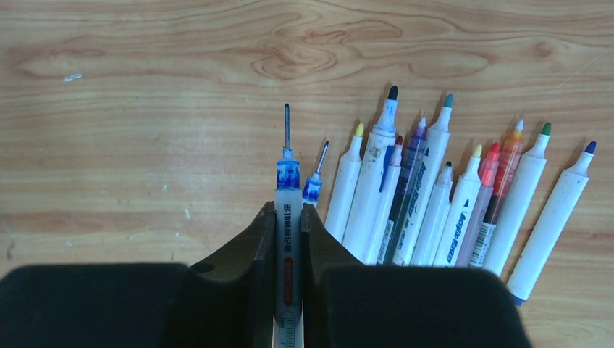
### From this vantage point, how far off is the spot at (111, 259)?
7.8 inches

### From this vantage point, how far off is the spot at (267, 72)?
6.7 inches

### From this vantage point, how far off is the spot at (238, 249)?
3.6 inches

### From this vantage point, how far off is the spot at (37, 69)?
6.6 inches

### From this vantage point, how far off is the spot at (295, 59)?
6.6 inches

